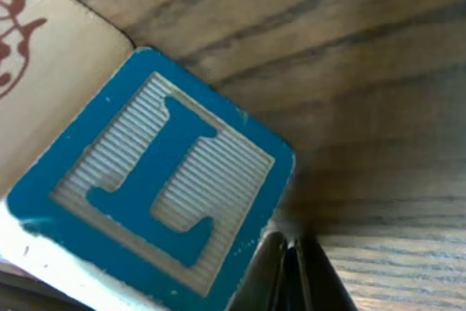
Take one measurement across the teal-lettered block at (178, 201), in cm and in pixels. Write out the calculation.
True size ≈ 3.0 cm
Edge pixels: (70, 125), (252, 253)
Size in pixels = sqrt((252 - 70)^2 + (253 - 125)^2) = 223 px
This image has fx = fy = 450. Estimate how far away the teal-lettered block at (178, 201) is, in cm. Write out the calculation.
Depth = focal length * true size / size in pixels = 450 * 3.0 / 223 = 6.1 cm
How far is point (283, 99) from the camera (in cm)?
6.3
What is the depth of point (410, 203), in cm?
6.9
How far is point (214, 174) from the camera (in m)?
0.063
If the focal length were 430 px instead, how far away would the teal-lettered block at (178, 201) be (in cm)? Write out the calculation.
Depth = focal length * true size / size in pixels = 430 * 3.0 / 223 = 5.8 cm
